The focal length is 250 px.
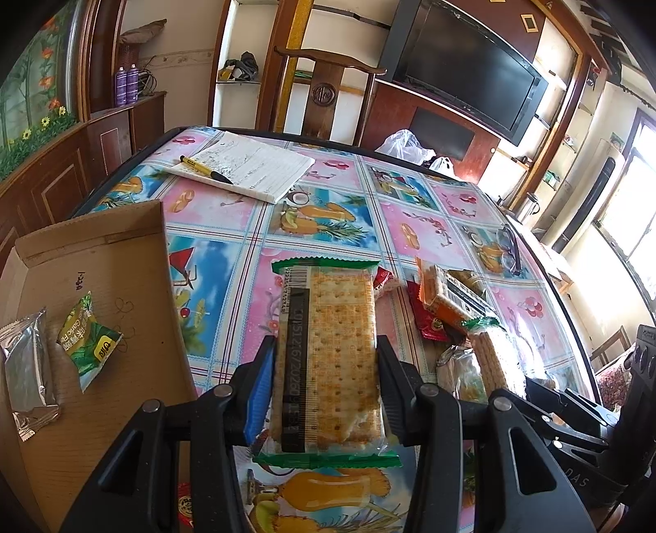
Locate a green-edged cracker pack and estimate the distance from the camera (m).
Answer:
(328, 353), 0.106 m

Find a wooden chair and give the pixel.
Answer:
[324,90]

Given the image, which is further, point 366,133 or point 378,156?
point 366,133

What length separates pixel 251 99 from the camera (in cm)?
109.5

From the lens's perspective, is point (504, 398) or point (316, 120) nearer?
point (504, 398)

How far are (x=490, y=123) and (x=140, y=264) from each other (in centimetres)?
193.5

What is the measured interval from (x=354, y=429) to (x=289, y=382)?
0.033 m

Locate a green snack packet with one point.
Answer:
[88, 336]

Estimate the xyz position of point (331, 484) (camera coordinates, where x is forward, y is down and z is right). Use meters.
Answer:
(0.121, 0.133, 0.003)

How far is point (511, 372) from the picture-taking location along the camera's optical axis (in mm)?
143

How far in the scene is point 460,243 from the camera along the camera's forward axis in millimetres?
353

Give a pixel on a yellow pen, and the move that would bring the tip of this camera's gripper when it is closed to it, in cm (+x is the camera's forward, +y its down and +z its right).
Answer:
(197, 167), offset (18.1, -19.5, -18.9)

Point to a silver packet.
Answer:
(27, 377)

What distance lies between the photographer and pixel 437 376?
186mm

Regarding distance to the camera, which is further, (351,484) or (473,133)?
(473,133)

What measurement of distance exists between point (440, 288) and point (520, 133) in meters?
1.991

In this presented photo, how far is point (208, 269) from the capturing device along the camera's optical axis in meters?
0.212

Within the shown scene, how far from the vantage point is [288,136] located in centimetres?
48.5

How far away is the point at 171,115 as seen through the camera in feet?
3.606

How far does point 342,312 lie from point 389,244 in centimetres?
20.0

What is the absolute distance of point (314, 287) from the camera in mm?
126

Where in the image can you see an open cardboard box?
(99, 295)

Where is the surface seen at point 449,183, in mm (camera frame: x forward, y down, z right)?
(519, -218, 294)
